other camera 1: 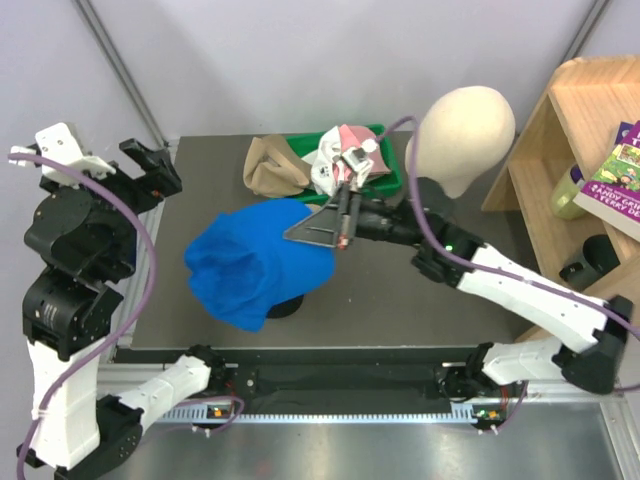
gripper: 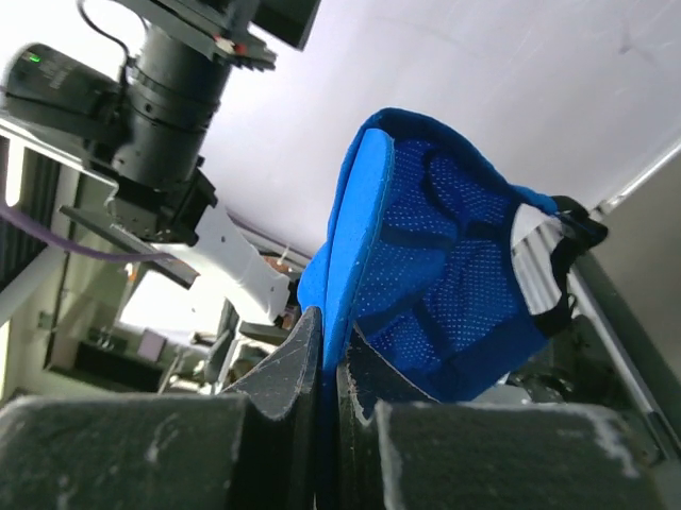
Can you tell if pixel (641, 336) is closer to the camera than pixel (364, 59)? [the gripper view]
yes
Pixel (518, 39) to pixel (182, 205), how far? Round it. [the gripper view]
approx. 49 cm
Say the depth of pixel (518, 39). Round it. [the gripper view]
approx. 55 cm
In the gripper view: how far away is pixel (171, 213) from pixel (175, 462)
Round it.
approx. 34 cm
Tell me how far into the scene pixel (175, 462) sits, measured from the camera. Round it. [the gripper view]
approx. 3 cm
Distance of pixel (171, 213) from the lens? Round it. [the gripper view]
approx. 35 cm
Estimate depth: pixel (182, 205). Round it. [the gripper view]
approx. 36 cm
